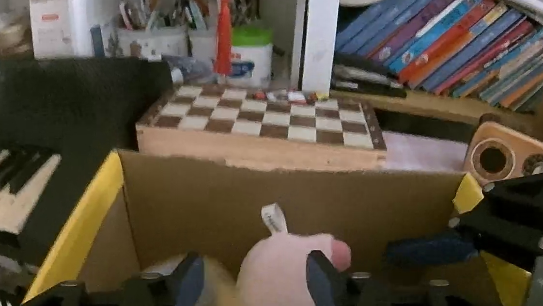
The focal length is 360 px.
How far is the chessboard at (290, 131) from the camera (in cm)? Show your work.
True size ≈ 28.1 cm
Edges: (142, 118), (383, 140)
Apparent size = sqrt((383 - 142)^2 + (140 - 118)^2) = 242 px
Depth = focal length * true size / apparent size = 360 * 28.1 / 242 = 41.8 cm
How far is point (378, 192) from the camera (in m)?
0.220
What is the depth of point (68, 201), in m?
0.327
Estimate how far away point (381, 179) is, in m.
0.216
